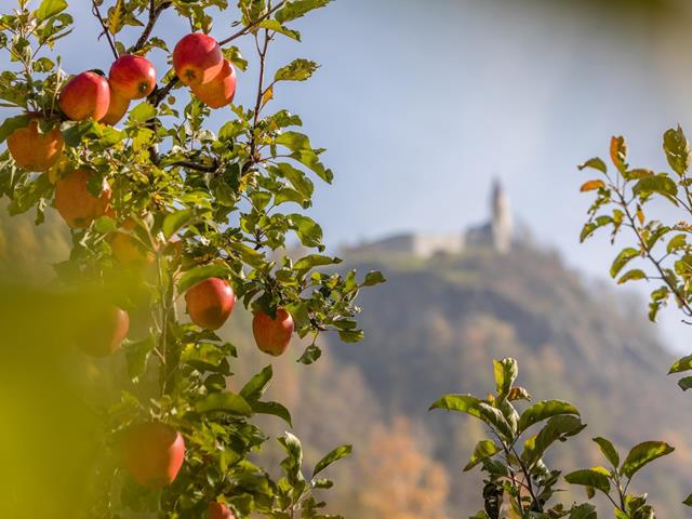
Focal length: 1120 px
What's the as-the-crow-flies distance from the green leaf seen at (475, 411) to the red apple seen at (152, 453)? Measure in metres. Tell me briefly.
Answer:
Best guess: 0.4 m.
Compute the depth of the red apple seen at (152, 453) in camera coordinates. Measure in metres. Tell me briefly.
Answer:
1.2 m.
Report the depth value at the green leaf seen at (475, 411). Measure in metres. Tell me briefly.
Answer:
Around 1.4 m.
